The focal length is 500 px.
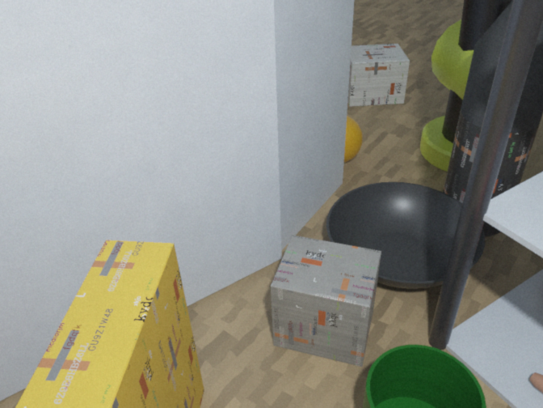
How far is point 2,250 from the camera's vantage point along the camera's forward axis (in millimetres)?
415

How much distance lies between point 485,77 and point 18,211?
47.8 cm

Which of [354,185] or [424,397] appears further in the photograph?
[354,185]

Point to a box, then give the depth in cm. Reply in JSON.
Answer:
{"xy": [325, 299], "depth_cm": 46.6}

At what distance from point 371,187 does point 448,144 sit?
0.597 ft

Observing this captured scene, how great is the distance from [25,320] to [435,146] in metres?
0.60

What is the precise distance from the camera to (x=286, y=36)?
0.50 m

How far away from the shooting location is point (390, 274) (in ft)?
1.98

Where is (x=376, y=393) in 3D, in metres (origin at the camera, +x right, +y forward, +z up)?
(0.095, 0.455, -0.171)

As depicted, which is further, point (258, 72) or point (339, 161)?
point (339, 161)

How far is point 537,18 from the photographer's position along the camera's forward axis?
12.42 inches

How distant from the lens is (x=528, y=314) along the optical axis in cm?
54.9

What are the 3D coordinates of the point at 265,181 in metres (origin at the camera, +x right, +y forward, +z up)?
(-0.006, 0.549, 0.024)

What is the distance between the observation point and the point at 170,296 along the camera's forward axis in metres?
0.37

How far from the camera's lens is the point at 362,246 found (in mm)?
644

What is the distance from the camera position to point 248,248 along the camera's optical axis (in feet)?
1.93

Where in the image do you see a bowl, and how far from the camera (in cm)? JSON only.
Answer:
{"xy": [400, 230], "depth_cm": 66.6}

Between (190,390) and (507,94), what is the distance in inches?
13.68

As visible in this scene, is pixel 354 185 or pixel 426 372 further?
pixel 354 185
